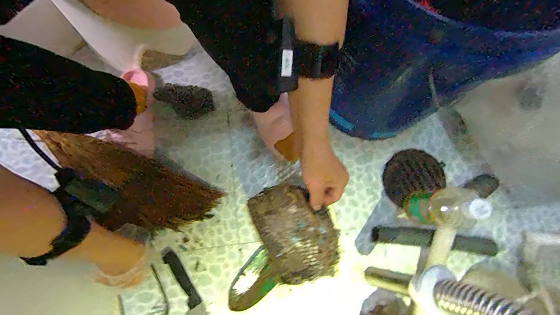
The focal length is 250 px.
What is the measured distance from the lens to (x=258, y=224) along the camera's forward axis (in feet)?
1.358

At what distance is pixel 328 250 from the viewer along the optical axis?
1.289 feet

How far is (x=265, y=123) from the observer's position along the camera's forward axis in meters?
0.555

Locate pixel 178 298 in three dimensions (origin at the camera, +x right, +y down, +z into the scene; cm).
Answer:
(-19.8, 27.6, 48.5)

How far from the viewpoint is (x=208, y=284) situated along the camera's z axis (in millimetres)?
494

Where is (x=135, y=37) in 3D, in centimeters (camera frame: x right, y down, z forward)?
(-30.6, -25.4, 52.4)

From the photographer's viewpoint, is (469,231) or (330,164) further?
(469,231)

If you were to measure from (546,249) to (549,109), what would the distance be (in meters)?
0.260

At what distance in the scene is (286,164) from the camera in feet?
1.782

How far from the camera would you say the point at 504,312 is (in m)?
0.242

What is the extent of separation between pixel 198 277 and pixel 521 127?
658 mm

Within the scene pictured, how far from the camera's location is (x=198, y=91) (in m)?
0.583

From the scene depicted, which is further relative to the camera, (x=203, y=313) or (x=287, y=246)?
(x=203, y=313)

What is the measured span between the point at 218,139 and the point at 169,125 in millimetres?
113

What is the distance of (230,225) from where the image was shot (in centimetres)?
51.9

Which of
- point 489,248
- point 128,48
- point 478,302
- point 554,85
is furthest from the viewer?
point 128,48

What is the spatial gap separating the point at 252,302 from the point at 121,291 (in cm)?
25.6

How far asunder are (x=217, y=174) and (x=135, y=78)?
0.950ft

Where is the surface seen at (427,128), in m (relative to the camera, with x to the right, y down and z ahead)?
(0.344, -0.067, 0.578)

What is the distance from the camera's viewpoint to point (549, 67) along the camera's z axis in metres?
0.377

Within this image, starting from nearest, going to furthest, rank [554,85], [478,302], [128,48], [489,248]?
1. [478,302]
2. [554,85]
3. [489,248]
4. [128,48]

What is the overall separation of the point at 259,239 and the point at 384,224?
26.3 centimetres

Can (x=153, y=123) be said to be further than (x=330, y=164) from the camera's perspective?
Yes
